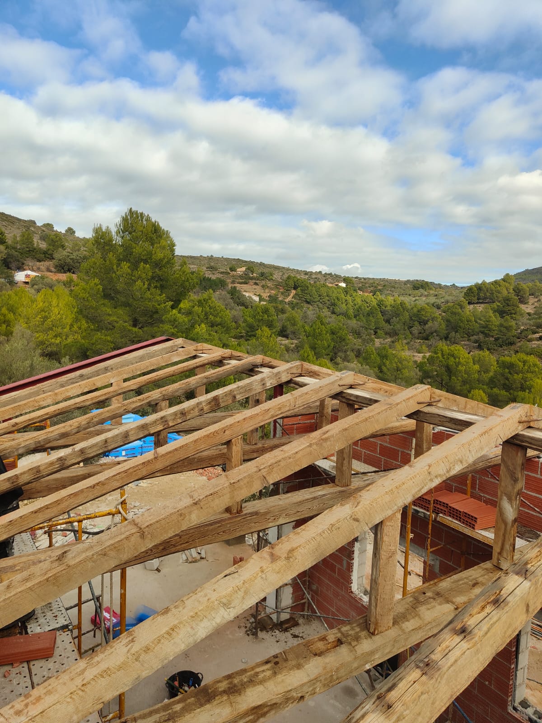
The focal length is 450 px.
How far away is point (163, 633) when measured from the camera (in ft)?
4.66

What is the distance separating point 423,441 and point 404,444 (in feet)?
9.53

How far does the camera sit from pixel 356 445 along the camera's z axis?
731 cm

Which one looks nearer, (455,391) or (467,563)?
(467,563)

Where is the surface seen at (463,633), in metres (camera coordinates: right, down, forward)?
(0.70, 0.99, 1.62)

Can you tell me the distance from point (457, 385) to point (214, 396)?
23.4m

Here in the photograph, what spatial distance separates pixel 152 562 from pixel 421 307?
39421 mm

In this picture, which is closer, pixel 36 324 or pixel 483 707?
pixel 483 707

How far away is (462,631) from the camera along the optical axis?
163 cm

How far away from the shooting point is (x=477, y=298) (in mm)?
48750

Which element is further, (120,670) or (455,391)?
(455,391)

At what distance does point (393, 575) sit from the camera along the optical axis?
2148 millimetres

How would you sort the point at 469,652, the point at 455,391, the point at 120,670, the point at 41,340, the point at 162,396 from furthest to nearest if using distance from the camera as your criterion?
the point at 455,391 → the point at 41,340 → the point at 162,396 → the point at 469,652 → the point at 120,670

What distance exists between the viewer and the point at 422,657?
5.09ft

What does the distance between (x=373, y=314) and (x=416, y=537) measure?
3948 centimetres

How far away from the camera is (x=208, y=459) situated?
13.9ft

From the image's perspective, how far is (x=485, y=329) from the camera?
3528cm

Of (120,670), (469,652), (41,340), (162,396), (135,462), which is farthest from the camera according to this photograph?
(41,340)

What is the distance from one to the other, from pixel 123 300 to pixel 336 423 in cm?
1501

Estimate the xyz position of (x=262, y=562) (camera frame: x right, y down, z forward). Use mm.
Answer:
(-31, 738, 1642)

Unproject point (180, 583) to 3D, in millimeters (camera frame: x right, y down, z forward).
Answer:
(-1815, 4449, 8945)

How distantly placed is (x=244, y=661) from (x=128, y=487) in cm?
787

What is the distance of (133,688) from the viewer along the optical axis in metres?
6.45
